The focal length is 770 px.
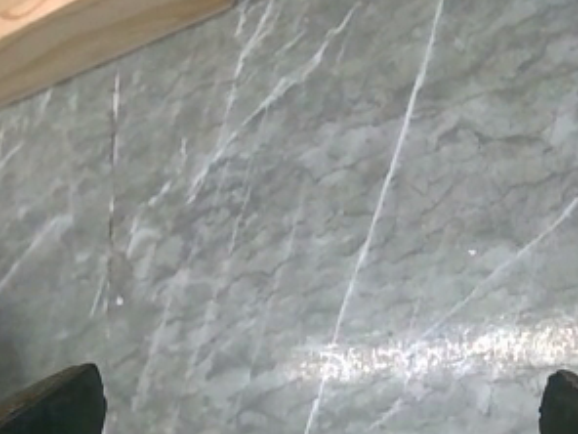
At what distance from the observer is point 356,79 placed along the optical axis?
0.36 metres

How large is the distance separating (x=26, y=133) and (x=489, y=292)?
329 millimetres

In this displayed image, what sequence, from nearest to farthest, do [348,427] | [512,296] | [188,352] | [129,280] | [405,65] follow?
1. [512,296]
2. [348,427]
3. [405,65]
4. [188,352]
5. [129,280]

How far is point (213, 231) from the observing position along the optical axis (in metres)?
0.39

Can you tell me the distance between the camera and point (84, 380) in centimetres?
14.2

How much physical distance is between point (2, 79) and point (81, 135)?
0.07 metres

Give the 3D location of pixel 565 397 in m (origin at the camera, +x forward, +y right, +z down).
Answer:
(0.126, 0.047, 0.031)

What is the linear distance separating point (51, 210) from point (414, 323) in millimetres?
254

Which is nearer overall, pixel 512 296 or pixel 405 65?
pixel 512 296

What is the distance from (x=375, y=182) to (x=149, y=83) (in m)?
0.17

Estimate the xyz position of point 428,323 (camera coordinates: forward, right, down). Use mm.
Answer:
(306, 57, 43)

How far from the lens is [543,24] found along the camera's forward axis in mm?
308

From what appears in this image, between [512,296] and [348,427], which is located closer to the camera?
[512,296]

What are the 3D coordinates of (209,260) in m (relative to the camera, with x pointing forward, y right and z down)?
(0.384, -0.039, 0.022)

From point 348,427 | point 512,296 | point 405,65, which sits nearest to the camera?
point 512,296

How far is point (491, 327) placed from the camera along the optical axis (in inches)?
11.42

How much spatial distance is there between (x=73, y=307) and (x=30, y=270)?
0.05m

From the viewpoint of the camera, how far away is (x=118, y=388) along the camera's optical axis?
1.320 ft

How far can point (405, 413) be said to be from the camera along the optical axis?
0.30m

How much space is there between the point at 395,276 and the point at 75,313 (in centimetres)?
20.3

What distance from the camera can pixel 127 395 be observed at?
0.40 metres

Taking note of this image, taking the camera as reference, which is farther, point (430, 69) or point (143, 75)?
point (143, 75)

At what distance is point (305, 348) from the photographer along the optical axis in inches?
13.33
